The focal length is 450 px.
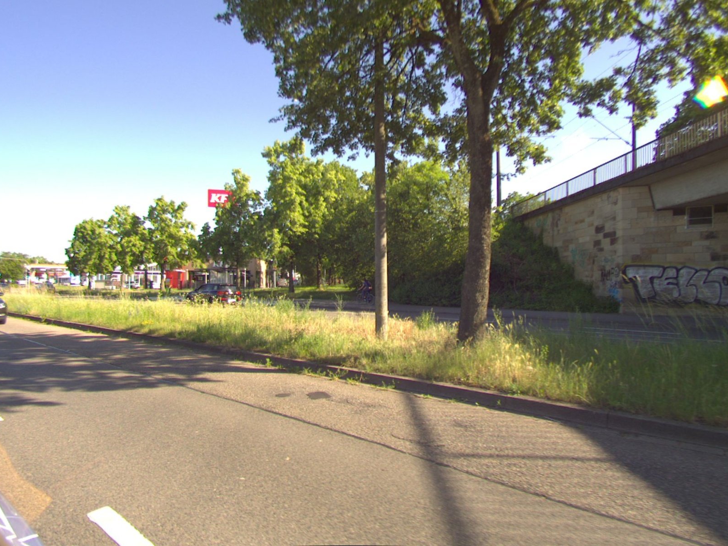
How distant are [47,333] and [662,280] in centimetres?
2283

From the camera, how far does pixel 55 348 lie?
9820 mm

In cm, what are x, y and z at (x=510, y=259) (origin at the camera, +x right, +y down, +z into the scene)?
(855, -80, 2682)

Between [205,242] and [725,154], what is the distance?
3890 centimetres

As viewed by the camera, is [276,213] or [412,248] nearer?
[412,248]

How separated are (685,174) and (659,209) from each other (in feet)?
6.82

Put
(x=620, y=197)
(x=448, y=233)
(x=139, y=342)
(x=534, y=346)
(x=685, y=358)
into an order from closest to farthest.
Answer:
(x=685, y=358)
(x=534, y=346)
(x=139, y=342)
(x=620, y=197)
(x=448, y=233)

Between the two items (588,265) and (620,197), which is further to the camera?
(588,265)

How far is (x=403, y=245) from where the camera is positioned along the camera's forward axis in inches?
1144

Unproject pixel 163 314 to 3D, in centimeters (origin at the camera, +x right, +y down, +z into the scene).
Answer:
(-620, 123, 1384)

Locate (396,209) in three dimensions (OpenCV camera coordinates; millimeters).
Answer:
(2178, -4130, 30646)

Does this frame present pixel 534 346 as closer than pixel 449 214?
Yes

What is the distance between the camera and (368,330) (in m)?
10.1

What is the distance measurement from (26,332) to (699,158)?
22.8 meters

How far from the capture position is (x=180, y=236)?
51.4 metres

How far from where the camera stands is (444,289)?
1051 inches

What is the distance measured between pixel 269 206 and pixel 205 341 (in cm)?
3770

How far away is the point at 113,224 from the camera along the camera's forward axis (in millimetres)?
60140

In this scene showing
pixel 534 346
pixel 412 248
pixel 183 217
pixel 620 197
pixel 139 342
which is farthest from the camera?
pixel 183 217

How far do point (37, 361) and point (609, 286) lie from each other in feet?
72.6

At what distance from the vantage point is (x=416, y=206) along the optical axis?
27.6 meters

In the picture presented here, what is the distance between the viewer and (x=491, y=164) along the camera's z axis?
6.75m

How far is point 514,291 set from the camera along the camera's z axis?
82.6 ft
